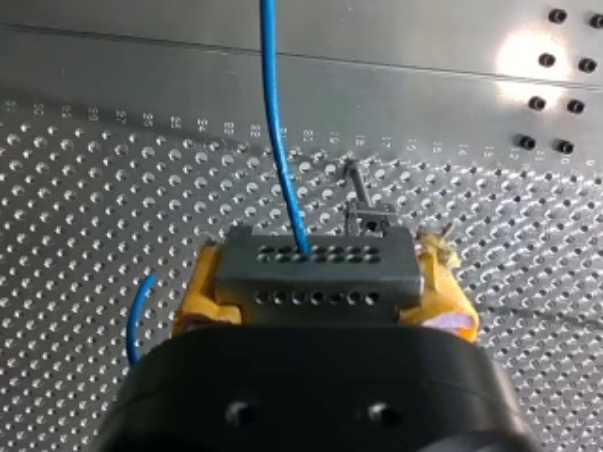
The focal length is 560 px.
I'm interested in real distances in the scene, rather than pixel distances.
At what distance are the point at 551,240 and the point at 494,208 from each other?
2.25 inches

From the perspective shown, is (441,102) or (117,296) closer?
(441,102)

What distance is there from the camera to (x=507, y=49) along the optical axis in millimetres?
406

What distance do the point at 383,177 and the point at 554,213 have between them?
143 millimetres

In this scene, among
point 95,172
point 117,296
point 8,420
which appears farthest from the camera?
point 8,420

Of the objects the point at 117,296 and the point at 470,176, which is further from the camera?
the point at 117,296

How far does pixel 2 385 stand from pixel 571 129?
527 millimetres

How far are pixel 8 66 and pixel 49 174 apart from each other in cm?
8.1

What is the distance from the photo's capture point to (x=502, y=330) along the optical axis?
48.9cm

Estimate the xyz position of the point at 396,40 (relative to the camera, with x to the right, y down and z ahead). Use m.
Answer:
(0.068, -0.133, 0.405)

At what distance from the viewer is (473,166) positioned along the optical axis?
43.8 centimetres

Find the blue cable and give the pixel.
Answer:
[274, 121]

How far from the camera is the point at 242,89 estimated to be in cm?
41.8

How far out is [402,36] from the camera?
1.324ft

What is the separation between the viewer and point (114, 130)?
0.430m

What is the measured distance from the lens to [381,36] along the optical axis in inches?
15.90

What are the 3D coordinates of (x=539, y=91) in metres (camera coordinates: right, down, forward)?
(0.177, -0.100, 0.417)

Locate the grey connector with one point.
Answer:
(319, 255)

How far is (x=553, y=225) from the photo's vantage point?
0.454 m

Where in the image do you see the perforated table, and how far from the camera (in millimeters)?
(61, 189), 447 millimeters
